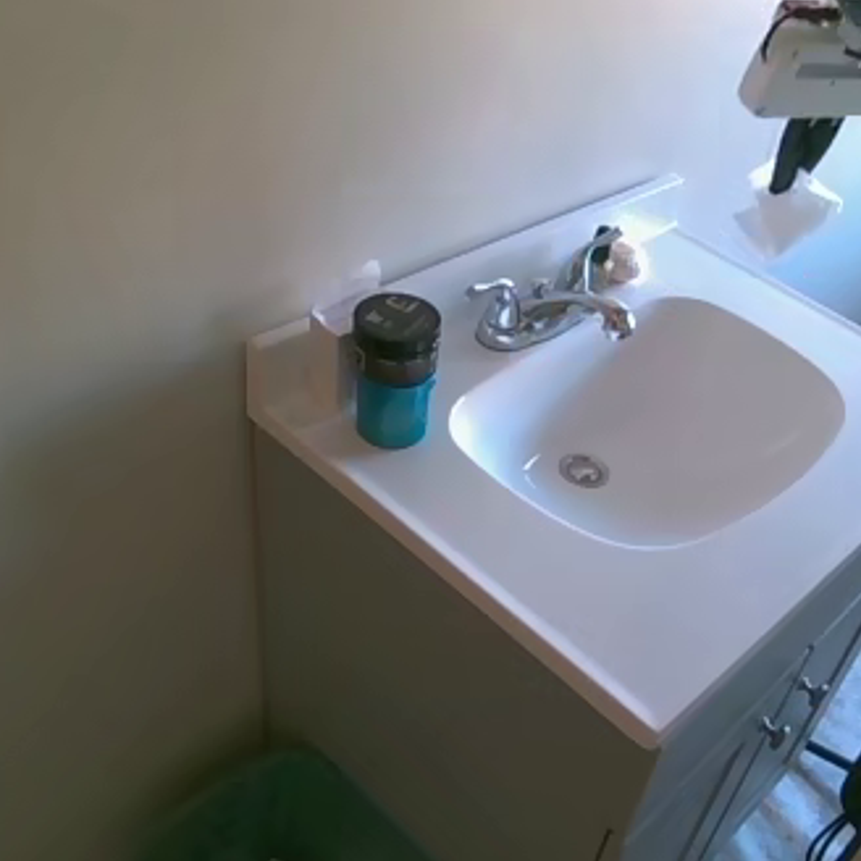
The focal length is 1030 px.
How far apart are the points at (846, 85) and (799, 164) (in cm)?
8.7
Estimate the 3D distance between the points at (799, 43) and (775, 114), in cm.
6.7
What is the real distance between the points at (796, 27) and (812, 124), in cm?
11.0
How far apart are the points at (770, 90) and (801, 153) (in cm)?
10.8
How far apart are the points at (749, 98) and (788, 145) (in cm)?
10.2
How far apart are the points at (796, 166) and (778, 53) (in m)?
0.146
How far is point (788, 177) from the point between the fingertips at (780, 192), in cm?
3.0
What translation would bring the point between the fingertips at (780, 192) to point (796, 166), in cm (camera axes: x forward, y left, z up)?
-3.6, -0.6, 1.5
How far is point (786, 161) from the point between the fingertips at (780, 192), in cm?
4.1
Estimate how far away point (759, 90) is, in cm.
90.5
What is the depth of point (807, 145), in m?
0.992
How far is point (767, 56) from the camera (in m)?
0.893
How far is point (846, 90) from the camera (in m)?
0.947
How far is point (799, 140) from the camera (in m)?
0.982
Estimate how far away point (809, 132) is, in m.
0.979
